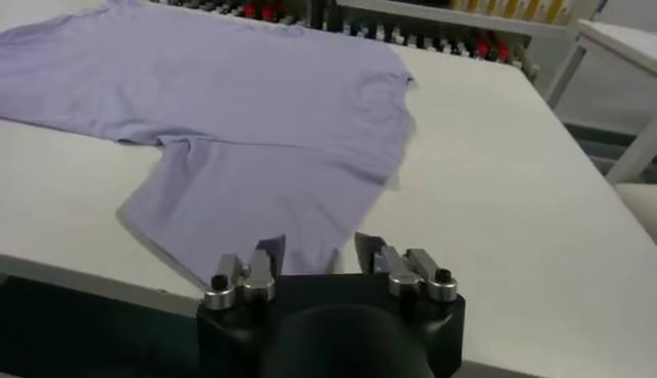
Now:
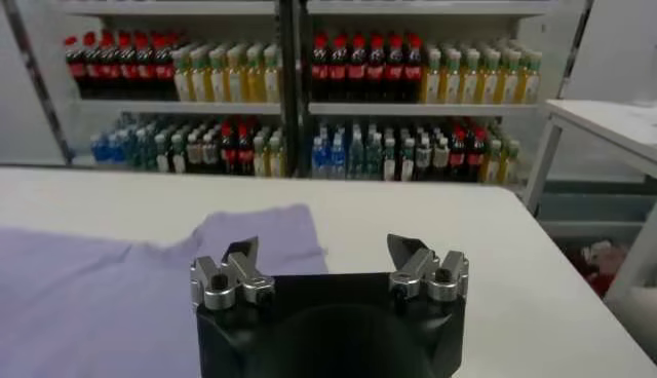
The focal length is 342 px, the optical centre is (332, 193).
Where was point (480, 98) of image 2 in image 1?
[512, 11]
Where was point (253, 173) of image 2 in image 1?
hidden
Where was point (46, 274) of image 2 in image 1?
[106, 54]
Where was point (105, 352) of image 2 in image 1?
[164, 100]
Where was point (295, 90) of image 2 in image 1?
out of view
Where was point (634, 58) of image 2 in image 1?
out of view
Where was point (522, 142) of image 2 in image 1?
[542, 68]
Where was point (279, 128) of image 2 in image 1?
[303, 19]
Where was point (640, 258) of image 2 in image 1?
[620, 170]
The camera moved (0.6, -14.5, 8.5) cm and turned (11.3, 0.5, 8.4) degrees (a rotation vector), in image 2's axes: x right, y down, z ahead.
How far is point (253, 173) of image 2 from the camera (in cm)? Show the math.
In image 1: hidden, so can't triangulate
Depth by eye ≈ 150.0 cm
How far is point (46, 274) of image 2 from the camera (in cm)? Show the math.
In image 1: (106, 54)
Lens distortion: small
Without the rotation = (106, 54) rotated by (-11.3, -0.5, -8.4) degrees = (100, 159)
Shift in y = 159 - 274 = -115 px
Pixels from centre = 159 - 193 = -34 px
Depth = (focal length * move down - pixels from centre * move ahead) / shift = (342 * (-14.5) - (-34) * 8.5) / (-115) = (-4959 - (-289)) / (-115) = -4670 / (-115) = 40.6 cm
